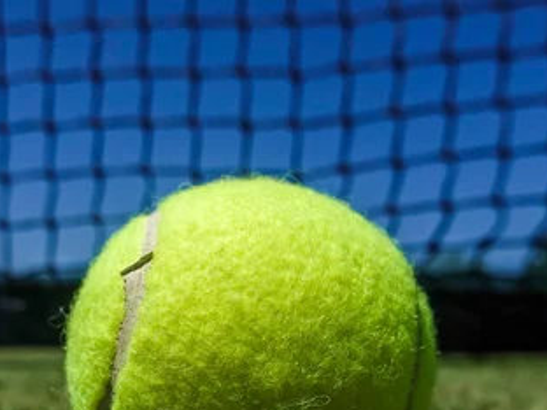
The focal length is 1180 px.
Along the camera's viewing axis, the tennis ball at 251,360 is 0.210 m out.
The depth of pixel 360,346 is 0.214 m.
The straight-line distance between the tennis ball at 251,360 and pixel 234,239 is 0.024 m.
